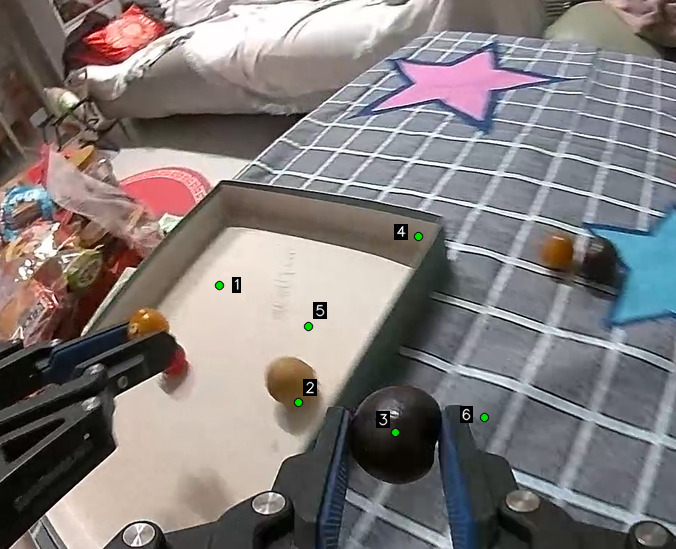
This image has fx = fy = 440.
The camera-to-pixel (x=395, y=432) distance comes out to 0.108m.
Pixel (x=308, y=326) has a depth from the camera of 0.270m.
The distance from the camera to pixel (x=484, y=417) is 0.199m.
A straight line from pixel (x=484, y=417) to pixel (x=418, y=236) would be 0.122m long.
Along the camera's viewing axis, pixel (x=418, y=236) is 0.272m out.
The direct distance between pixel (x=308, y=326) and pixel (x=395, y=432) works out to 0.165m.
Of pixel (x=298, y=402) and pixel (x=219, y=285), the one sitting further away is pixel (x=219, y=285).
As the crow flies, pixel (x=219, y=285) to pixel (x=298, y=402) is 0.136m.
